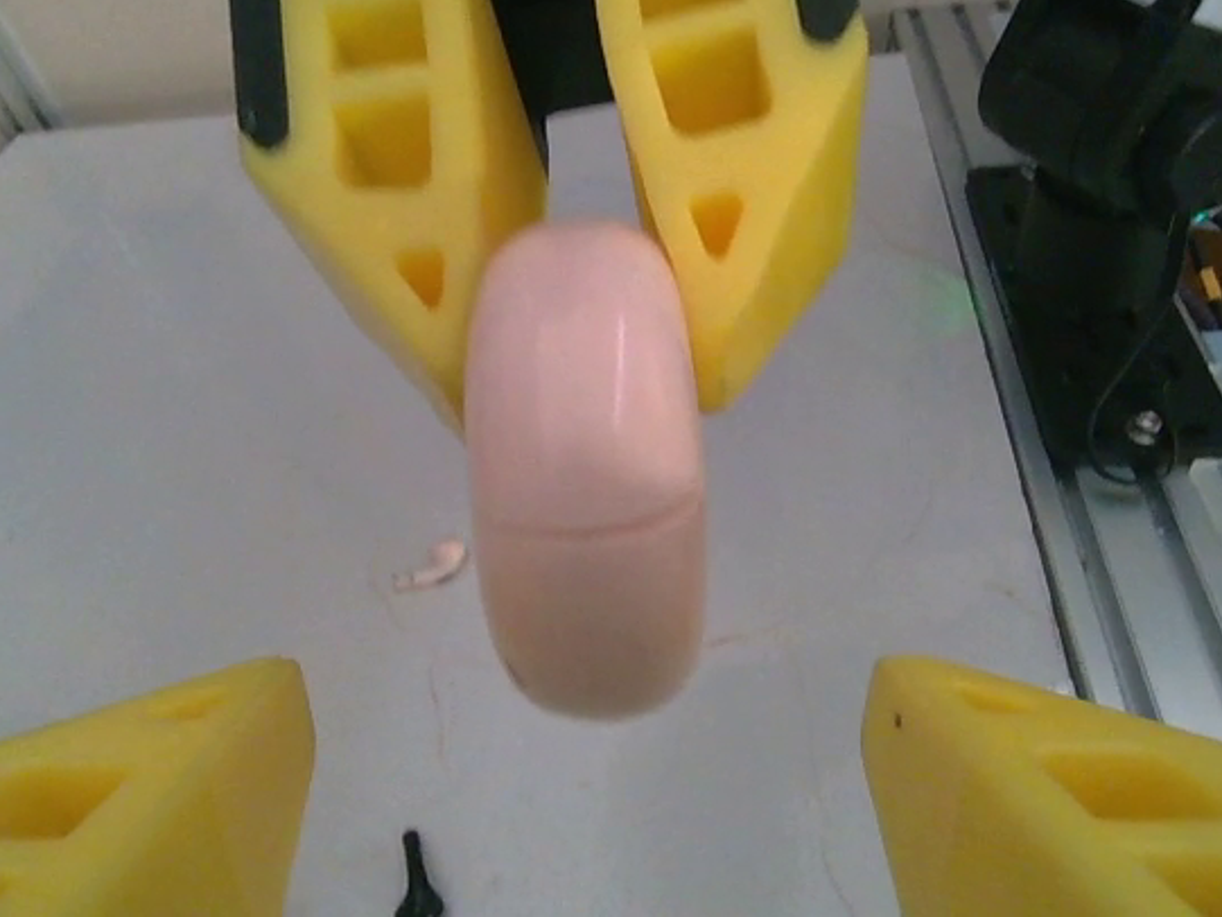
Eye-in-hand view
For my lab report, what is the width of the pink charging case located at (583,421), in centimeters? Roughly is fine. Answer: approximately 2 cm
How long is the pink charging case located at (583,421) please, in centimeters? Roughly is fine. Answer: approximately 4 cm
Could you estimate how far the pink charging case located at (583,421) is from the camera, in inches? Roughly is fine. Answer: approximately 3 in
